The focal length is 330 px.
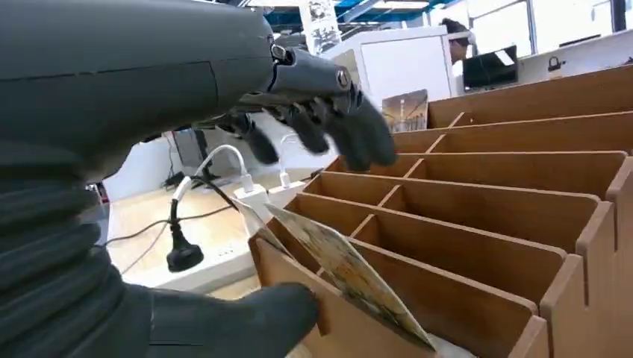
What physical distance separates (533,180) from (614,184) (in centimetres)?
3.8

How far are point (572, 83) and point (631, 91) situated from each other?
0.077 feet

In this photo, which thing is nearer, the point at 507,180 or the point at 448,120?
the point at 507,180

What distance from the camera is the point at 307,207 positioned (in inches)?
9.93

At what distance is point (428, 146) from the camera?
219mm

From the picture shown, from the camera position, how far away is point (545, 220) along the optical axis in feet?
0.416

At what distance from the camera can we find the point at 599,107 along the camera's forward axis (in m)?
0.158

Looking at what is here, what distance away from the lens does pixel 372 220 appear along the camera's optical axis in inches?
6.98

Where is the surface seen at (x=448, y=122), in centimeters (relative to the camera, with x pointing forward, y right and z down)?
(23.3, 9.6, -4.2)

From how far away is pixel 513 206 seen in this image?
0.447ft

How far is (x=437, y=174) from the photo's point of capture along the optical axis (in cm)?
19.3

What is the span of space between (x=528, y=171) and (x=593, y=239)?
0.183 ft

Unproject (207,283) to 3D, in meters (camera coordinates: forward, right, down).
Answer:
(0.350, -0.116, 0.111)

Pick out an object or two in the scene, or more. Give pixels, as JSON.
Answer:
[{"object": "card", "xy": [347, 275]}]

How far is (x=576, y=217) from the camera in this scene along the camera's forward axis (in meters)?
0.117
